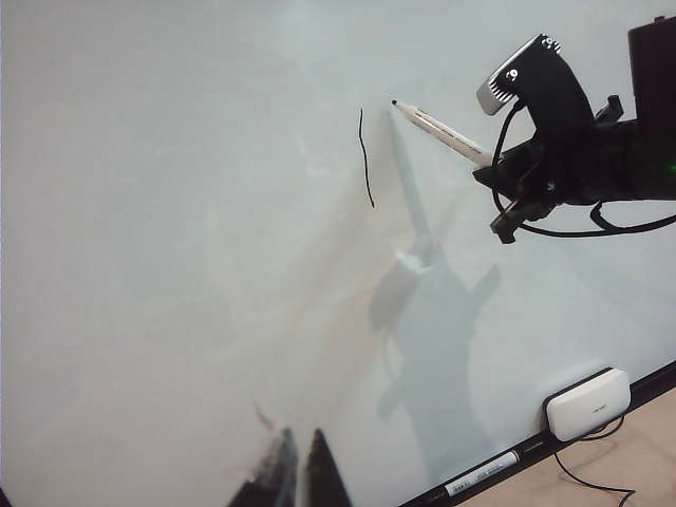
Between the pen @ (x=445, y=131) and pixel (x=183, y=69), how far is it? Approx. 27.1 cm.
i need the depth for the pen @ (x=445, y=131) Approx. 52.2 cm.
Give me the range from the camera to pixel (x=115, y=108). Approx. 42.8 cm.
